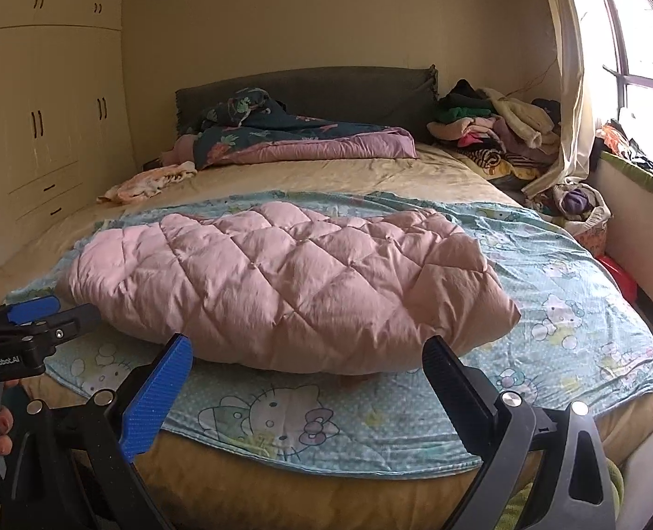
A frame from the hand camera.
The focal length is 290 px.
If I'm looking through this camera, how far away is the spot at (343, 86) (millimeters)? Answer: about 1852 mm
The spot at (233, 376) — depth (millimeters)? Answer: about 283 mm
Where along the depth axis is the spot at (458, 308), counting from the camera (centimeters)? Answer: about 23.0 cm
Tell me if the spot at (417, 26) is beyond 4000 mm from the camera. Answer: nope
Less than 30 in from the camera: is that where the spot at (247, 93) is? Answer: nope
